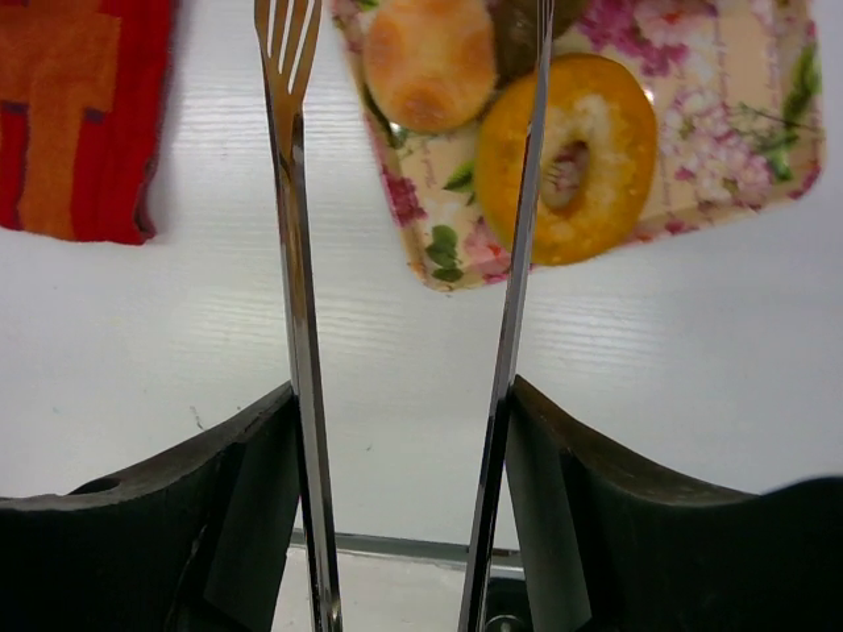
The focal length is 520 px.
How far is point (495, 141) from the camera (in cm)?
24.4
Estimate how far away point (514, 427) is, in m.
0.13
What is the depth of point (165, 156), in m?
0.29
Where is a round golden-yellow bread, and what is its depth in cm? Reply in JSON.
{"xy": [428, 49], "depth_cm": 23.0}
